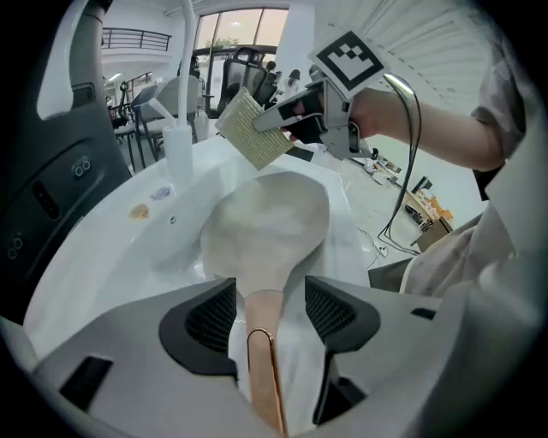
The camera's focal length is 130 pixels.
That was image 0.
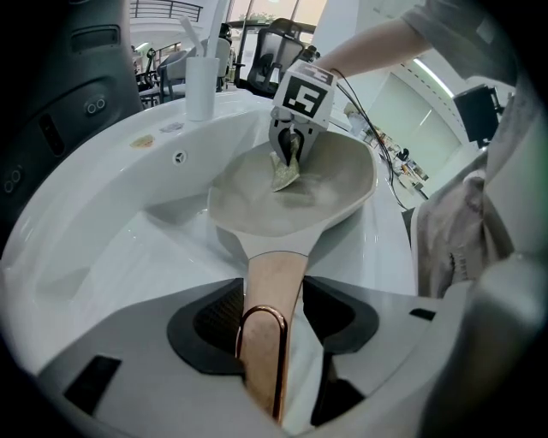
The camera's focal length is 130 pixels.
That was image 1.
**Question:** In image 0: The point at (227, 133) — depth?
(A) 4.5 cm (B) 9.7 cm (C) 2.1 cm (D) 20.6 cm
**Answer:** (D)

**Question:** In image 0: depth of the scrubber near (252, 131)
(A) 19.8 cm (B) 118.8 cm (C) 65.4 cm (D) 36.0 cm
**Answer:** (A)

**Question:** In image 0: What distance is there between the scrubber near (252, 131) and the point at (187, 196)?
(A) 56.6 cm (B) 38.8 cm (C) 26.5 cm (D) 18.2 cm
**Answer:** (D)

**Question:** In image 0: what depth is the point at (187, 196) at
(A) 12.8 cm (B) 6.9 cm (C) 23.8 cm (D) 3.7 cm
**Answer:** (C)

